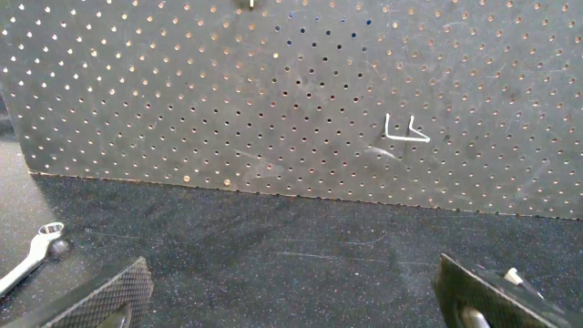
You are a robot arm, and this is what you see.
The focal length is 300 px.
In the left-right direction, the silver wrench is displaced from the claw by 25.2 centimetres left.
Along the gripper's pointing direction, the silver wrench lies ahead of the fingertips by 15.3 centimetres.
